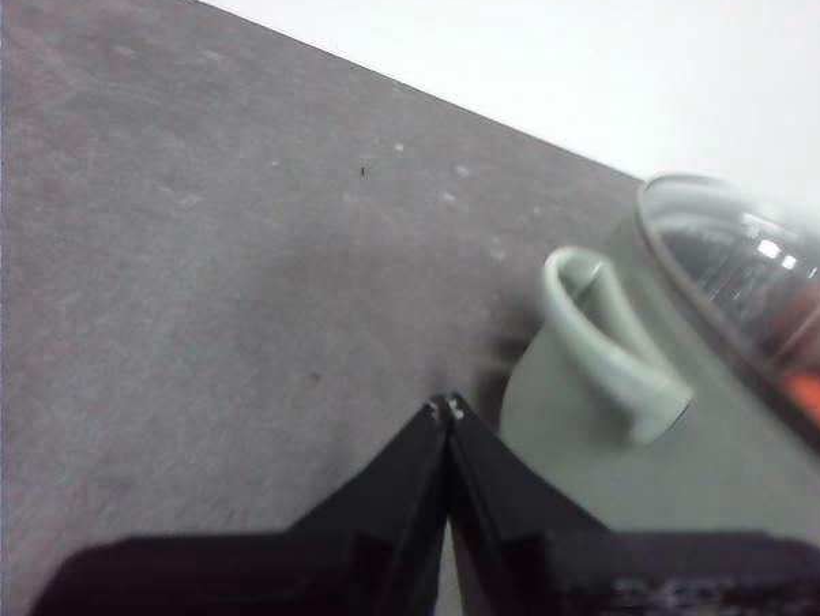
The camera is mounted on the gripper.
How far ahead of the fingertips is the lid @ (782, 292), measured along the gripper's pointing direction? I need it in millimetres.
About 202 millimetres, forward only.
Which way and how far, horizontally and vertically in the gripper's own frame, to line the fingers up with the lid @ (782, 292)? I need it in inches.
Aligning the claw with the lid @ (782, 292) in the gripper's frame takes 7.2 inches to the right and 1.9 inches down.
